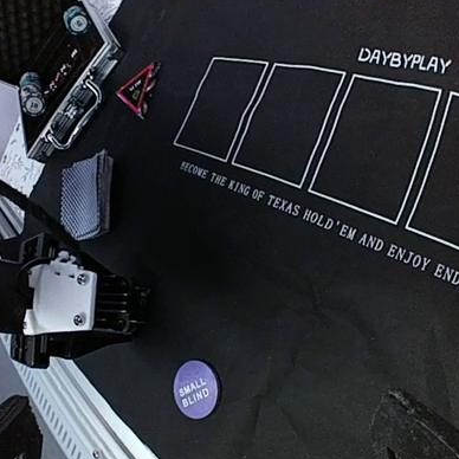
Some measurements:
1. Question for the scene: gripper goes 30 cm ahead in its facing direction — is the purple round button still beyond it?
no
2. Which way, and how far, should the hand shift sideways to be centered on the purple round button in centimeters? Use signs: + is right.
-0.4
